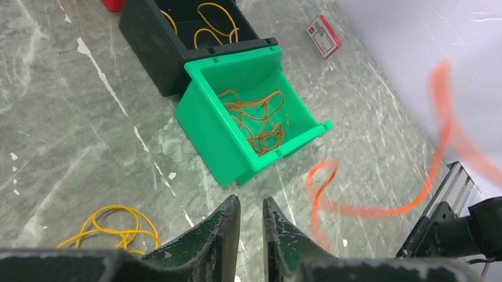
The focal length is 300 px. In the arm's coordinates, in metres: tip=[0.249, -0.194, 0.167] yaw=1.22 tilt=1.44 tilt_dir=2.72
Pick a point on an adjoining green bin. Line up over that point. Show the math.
Adjoining green bin: pixel (246, 72)
Spot straight below the gripper: (162, 261)
Gap right in the picture: about 0.042 m
Gap up in the picture: about 0.214 m
Picture right, in the arm's axes = (cos(yaw), sin(yaw)) = (cos(1.22), sin(1.22)) = (0.344, 0.939)
Picture up, in the arm's axes = (-sin(yaw), cos(yaw)) = (-0.939, 0.344)
Move = gap right * picture right + gap up * picture up = 0.042 * (0.344, 0.939) + 0.214 * (-0.939, 0.344) = (-0.186, 0.113) m
Goal = tip + move = (0.249, -0.194) + (-0.186, 0.113) = (0.063, -0.081) m
Distance to move = sqrt((-0.186)^2 + 0.113^2) = 0.218 m
Already lined up (within 0.02 m)? 0.218 >= 0.02, so no
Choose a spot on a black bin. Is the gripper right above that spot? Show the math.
Black bin: pixel (163, 48)
Spot straight below the gripper: (162, 261)
Gap right in the picture: about -0.052 m
Gap up in the picture: about 0.185 m
Picture right, in the arm's axes = (cos(yaw), sin(yaw)) = (cos(1.22), sin(1.22)) = (0.344, 0.939)
Picture up, in the arm's axes = (-sin(yaw), cos(yaw)) = (-0.939, 0.344)
Move = gap right * picture right + gap up * picture up = -0.052 * (0.344, 0.939) + 0.185 * (-0.939, 0.344) = (-0.192, 0.015) m
Goal = tip + move = (0.249, -0.194) + (-0.192, 0.015) = (0.057, -0.179) m
Distance to move = sqrt((-0.192)^2 + 0.015^2) = 0.193 m
Lined up (within 0.02 m)? 0.193 >= 0.02, so no
